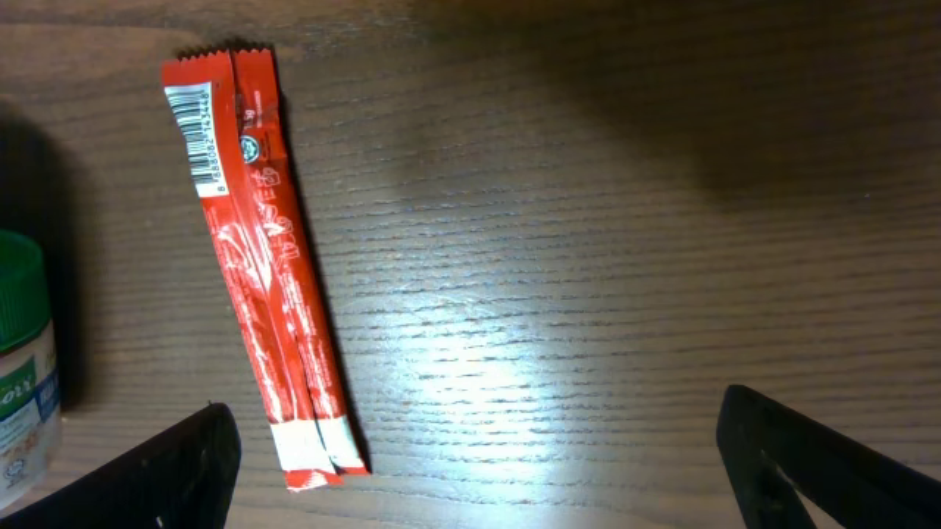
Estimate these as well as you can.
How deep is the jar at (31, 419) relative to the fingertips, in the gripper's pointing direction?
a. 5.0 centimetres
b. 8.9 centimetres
a. 5.0 centimetres

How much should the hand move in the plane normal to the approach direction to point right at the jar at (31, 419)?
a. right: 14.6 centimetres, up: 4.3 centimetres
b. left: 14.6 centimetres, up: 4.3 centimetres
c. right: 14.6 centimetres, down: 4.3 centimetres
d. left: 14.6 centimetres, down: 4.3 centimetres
d. left: 14.6 centimetres, down: 4.3 centimetres

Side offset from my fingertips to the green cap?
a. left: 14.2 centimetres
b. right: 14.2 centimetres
a. left: 14.2 centimetres

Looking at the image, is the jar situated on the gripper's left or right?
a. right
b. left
b. left

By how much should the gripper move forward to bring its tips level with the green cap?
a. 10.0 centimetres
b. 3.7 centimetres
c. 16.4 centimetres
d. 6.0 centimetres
d. 6.0 centimetres

